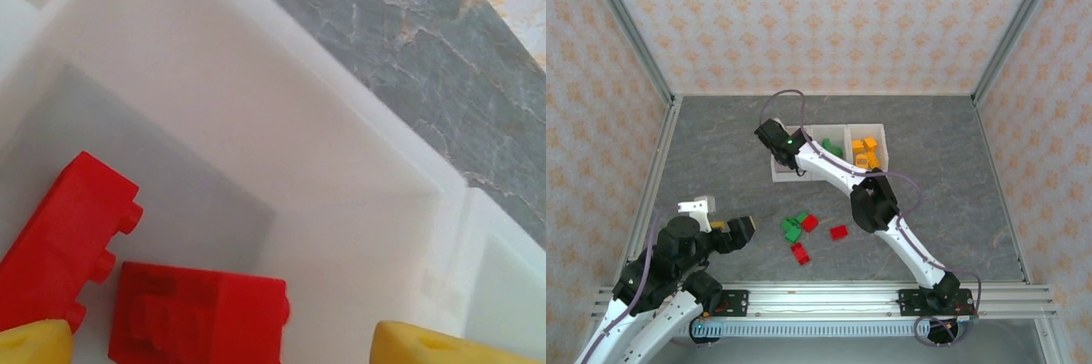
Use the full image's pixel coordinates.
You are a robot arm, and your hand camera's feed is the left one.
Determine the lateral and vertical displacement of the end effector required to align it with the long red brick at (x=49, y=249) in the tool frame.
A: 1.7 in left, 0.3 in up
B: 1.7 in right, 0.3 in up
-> A
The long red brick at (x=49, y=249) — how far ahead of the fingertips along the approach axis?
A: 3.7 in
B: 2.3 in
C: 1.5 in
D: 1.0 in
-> D
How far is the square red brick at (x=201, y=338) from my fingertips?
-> 0.3 in
